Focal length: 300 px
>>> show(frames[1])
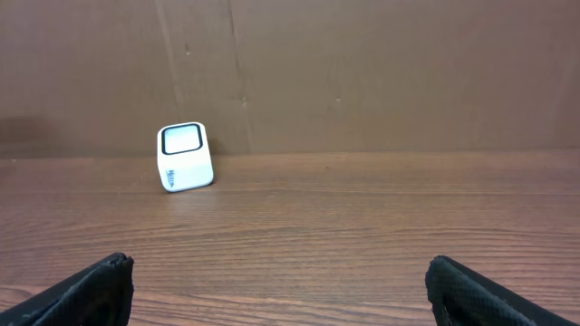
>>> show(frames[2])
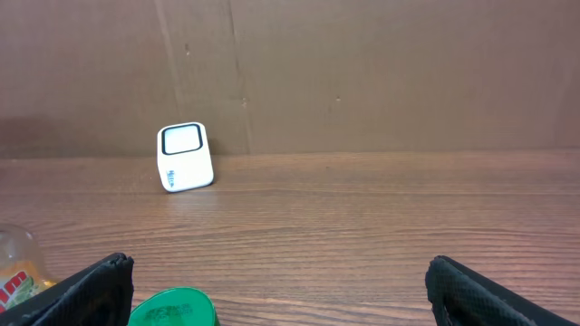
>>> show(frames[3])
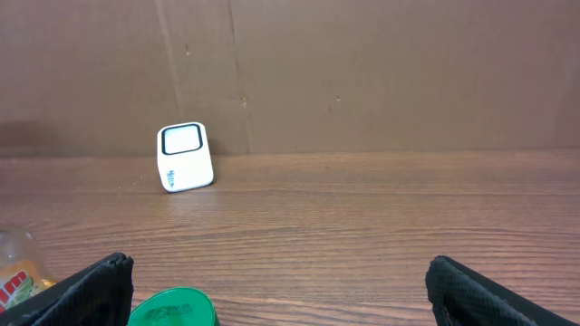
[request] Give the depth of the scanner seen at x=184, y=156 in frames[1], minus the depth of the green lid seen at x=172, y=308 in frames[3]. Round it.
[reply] 12 inches
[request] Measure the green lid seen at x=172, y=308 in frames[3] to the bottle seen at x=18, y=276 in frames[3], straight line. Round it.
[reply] 5 inches
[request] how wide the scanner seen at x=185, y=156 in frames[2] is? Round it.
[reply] 4 inches
